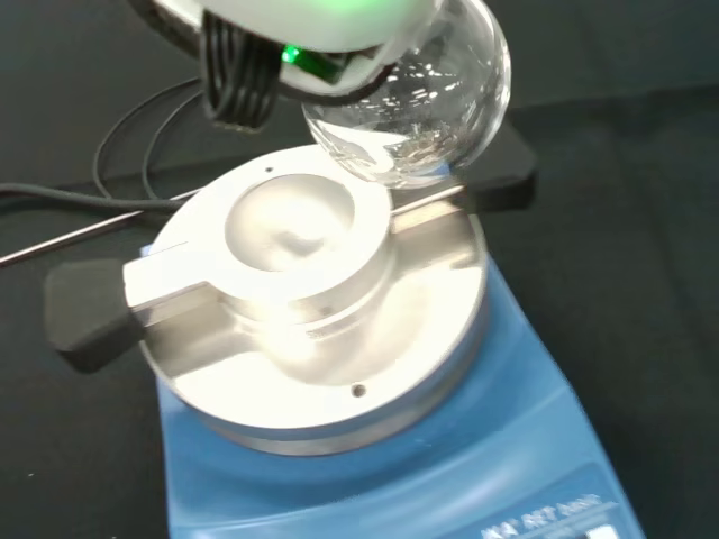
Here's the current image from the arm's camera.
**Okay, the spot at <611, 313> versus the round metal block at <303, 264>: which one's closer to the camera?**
the round metal block at <303, 264>

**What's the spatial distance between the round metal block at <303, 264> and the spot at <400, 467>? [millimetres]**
84 mm

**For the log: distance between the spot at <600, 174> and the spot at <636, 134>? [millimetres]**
38 mm

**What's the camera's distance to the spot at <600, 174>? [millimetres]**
375 mm

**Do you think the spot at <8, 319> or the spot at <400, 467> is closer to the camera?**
the spot at <400, 467>

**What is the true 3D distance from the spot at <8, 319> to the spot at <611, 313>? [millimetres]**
312 mm

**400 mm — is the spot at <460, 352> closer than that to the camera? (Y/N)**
Y

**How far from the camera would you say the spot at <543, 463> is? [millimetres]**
247 mm

